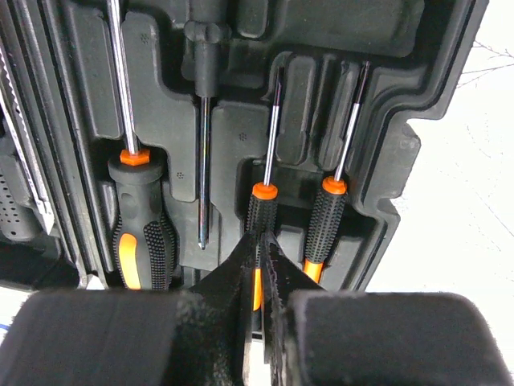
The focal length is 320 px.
- To decrease the gap between the thin metal shaft at [116, 28] and the thin screwdriver at [329, 204] by moving only the thin metal shaft at [116, 28], do I sweep it left or right in the image?
(a) left
(b) right
- (b)
- The arm must reach the thin screwdriver at [329, 204], starting from the thin metal shaft at [116, 28]; which direction across the image is that, left or right?
(a) left
(b) right
- (b)
